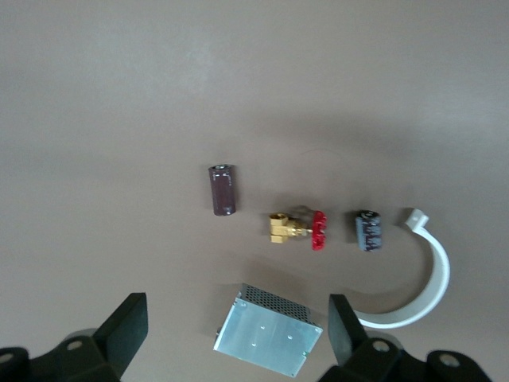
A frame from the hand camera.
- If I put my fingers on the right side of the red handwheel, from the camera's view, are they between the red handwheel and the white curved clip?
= yes
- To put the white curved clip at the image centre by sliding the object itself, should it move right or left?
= left
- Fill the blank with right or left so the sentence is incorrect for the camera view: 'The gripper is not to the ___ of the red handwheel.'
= left
